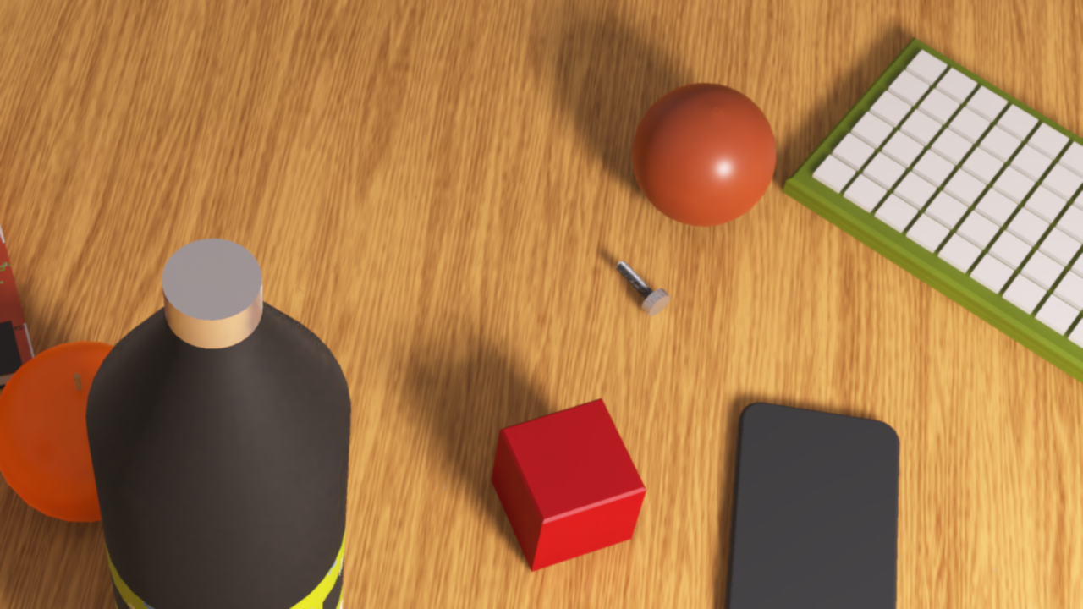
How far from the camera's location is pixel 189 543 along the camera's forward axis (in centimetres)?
66.2

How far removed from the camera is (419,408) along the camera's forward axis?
0.953 metres

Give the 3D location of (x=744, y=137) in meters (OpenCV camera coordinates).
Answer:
(0.098, -0.081, 0.977)

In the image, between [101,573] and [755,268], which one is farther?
[755,268]

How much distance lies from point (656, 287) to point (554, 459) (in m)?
0.150

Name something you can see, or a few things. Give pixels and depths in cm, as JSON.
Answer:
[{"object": "bolt", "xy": [650, 297], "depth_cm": 98.5}, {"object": "bottle", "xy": [221, 447], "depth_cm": 63.7}]

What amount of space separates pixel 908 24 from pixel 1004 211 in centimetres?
14.3

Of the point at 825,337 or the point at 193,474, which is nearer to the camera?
the point at 193,474

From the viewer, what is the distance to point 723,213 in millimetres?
992

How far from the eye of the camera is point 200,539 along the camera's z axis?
65.8 centimetres

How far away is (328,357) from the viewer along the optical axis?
68.1cm

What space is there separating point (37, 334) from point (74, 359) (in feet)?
0.315

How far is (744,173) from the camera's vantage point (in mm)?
979

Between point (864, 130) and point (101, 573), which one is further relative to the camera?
point (864, 130)

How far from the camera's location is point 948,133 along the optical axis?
3.471ft

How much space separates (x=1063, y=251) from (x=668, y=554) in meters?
0.269

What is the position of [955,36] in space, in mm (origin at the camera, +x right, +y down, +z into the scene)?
(230, -149, 1120)

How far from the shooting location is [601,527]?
2.950ft
